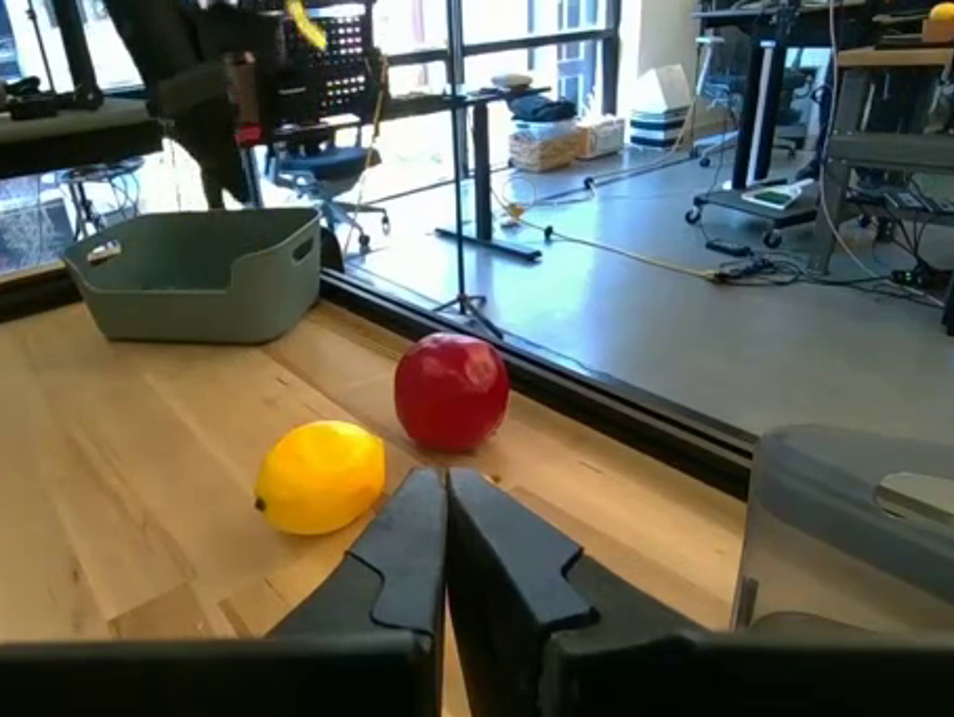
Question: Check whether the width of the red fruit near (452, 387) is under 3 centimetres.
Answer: No.

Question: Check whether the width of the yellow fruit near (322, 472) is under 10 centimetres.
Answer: Yes.

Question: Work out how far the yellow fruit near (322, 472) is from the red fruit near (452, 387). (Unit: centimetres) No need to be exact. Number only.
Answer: 9

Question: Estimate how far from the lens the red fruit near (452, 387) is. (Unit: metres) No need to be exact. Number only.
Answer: 0.37

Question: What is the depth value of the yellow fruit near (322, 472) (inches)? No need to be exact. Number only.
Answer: 13

